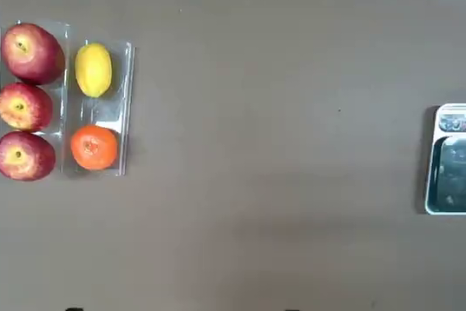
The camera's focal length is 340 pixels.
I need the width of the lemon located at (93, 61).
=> 5.5 centimeters
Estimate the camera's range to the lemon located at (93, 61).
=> 52.6 centimeters
